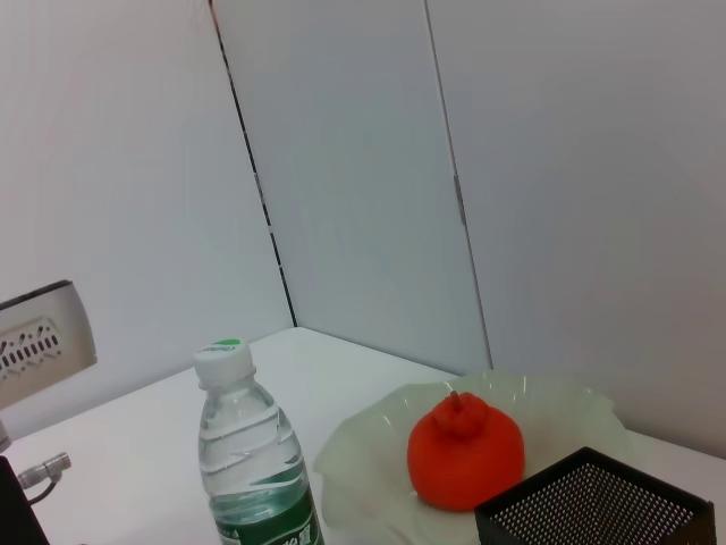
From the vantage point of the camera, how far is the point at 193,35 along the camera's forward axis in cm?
89.8

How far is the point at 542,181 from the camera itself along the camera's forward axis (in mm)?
554

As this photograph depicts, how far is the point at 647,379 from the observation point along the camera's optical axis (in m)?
0.534

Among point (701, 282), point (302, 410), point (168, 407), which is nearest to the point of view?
point (701, 282)

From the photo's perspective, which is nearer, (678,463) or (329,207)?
(678,463)

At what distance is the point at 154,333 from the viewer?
91.9 centimetres

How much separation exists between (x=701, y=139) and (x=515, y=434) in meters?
0.237

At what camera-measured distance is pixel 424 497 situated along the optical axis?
1.650 ft

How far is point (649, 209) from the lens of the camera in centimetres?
48.6

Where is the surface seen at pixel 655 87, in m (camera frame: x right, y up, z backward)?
(0.186, 0.122, -0.455)

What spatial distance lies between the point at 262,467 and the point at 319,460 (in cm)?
10.6

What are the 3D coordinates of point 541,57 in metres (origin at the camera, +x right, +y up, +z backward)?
(0.128, 0.163, -0.519)

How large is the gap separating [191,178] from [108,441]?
35.2cm

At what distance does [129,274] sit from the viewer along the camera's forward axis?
2.930ft

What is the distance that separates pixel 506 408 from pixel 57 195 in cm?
59.7

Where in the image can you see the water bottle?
[252,460]

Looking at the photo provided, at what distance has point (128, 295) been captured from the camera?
89.6cm

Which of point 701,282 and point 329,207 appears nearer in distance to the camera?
point 701,282
